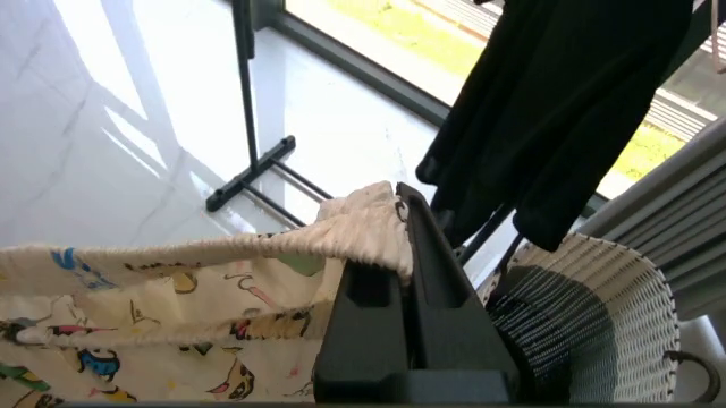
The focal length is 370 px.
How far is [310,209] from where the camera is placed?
1.234 meters

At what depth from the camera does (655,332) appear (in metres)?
0.728

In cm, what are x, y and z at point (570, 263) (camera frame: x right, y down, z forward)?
(50.3, 14.4, 87.7)

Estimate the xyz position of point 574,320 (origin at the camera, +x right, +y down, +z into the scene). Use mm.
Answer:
(547, 298, 931)

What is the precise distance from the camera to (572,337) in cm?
93.5

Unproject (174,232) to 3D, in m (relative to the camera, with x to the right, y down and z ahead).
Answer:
(-0.540, 0.086, 1.070)

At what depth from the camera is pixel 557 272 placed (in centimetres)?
90.4

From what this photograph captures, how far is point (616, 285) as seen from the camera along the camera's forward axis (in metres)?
0.845

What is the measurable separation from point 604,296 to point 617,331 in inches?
3.26

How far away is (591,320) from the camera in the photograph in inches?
35.14

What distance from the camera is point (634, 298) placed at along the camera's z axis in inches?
31.86

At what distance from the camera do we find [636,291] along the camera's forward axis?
0.809 meters

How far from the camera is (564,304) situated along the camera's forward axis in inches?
37.17

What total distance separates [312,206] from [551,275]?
73.7cm

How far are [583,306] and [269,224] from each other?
0.895m
